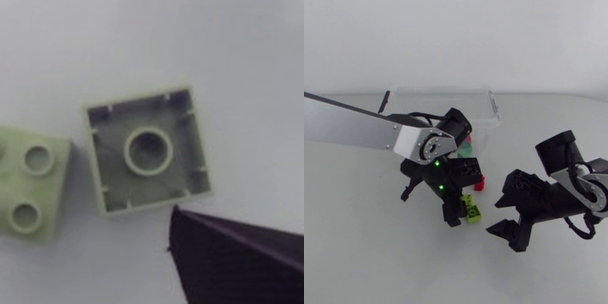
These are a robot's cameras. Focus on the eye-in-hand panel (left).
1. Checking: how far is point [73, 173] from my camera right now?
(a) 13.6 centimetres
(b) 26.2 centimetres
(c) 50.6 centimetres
a
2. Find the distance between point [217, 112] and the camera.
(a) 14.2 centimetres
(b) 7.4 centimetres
a
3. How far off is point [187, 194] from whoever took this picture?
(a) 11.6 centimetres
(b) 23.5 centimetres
a
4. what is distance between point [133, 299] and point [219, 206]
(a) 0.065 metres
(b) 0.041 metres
b
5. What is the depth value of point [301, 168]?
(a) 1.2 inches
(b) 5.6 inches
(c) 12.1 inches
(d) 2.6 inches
b
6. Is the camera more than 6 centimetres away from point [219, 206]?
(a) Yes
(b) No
a
